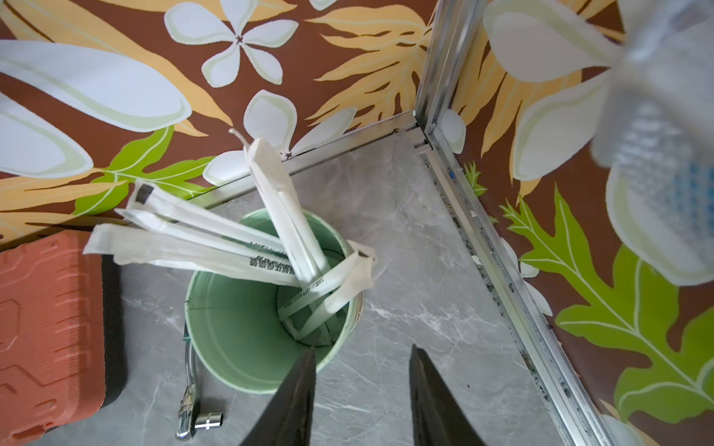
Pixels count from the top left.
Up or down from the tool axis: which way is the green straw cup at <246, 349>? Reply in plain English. For pointing at the green straw cup at <246, 349>, the required vertical shift in the gripper's own frame is down.
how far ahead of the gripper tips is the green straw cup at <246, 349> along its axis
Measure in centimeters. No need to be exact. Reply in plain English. Along the tool axis, the green straw cup at <246, 349> sits beyond the tool tip by 6 cm.
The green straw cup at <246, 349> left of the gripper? yes
